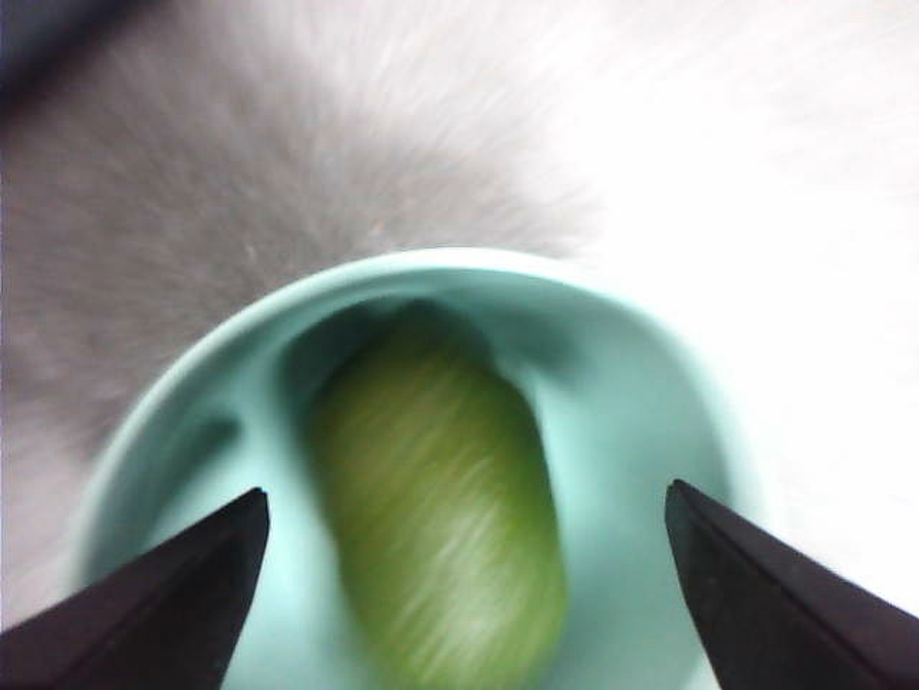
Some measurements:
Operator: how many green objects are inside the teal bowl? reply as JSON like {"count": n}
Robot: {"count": 1}
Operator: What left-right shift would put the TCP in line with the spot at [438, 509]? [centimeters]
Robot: 0.7 centimetres to the left
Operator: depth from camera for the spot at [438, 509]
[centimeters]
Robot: 12.1 centimetres
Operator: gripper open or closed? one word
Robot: open
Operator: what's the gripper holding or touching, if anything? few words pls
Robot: nothing held between the fingers
